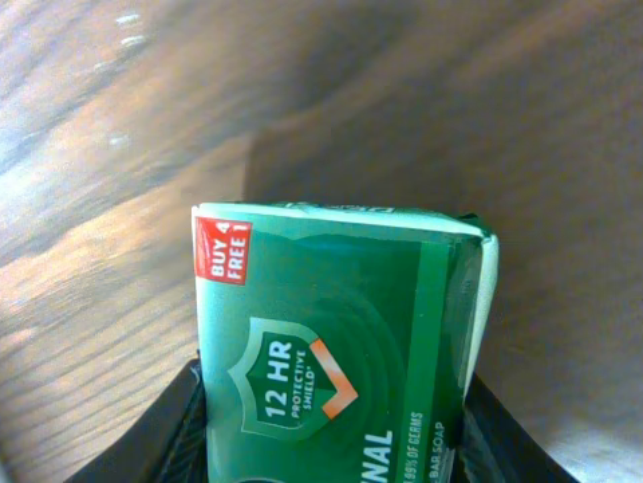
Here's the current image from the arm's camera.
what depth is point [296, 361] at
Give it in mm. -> Approx. 69 mm
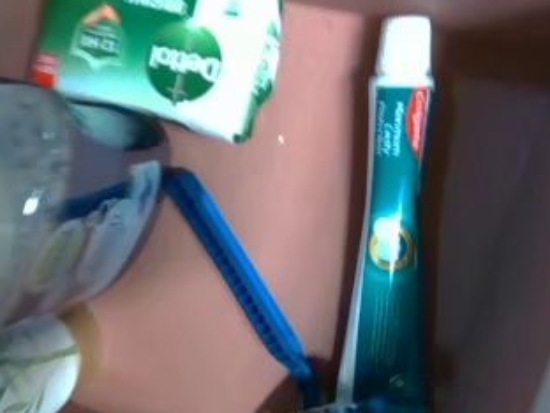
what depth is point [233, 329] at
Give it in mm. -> Approx. 238 mm
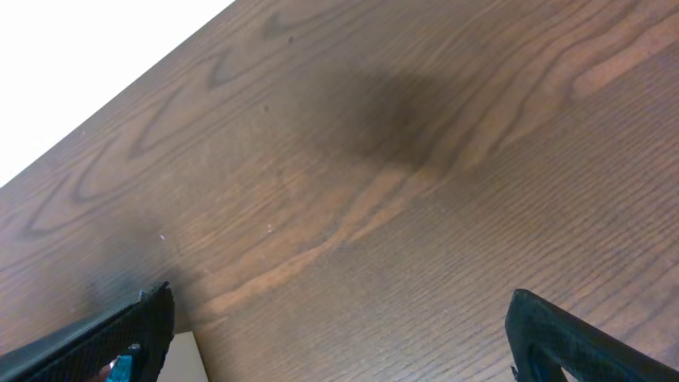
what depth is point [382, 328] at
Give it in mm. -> Approx. 283 mm
